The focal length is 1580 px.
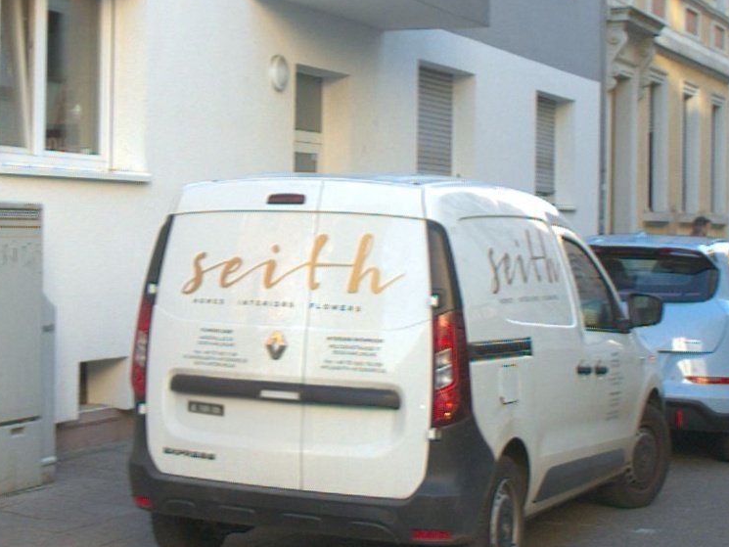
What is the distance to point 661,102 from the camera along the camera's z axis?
1166 inches

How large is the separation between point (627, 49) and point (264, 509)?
59.4 ft

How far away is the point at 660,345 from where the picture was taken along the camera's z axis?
9.73 metres

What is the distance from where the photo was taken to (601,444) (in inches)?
326

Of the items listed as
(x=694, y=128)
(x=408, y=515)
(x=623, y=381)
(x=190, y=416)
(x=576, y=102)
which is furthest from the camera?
(x=694, y=128)

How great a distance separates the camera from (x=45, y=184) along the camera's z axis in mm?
9812

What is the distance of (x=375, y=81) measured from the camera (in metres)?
14.8

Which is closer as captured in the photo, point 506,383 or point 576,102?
point 506,383

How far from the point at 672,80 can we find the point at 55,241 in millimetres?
22180

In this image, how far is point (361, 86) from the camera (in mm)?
14570

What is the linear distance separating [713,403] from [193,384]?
5.61m

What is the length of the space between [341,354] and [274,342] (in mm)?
308

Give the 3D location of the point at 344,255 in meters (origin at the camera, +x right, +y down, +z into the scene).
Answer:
(-0.09, -0.07, 6.77)

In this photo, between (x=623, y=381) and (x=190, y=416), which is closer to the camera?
(x=190, y=416)

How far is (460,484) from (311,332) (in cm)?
87

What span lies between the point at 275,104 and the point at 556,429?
588 centimetres

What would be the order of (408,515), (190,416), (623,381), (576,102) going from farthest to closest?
(576,102)
(623,381)
(190,416)
(408,515)

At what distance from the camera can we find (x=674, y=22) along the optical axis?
27093mm

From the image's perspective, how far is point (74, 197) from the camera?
10.2 metres

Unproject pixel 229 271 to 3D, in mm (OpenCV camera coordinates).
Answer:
(-590, -7, 6916)

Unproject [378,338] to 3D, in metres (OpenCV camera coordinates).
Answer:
(0.05, 0.25, 6.62)

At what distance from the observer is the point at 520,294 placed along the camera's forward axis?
723cm

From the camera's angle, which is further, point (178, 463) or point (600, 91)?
point (600, 91)
